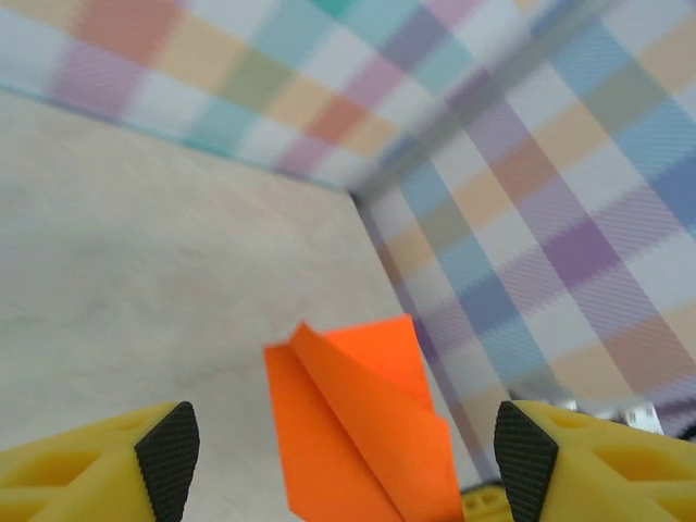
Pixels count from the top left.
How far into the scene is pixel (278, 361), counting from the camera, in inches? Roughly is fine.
10 inches
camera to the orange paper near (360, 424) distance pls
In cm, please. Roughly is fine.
23 centimeters
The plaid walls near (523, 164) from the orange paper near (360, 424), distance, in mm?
664 millimeters
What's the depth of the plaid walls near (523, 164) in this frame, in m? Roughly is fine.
0.75 meters
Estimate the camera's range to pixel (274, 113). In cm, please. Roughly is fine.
66 centimeters
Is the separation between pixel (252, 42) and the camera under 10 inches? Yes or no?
no
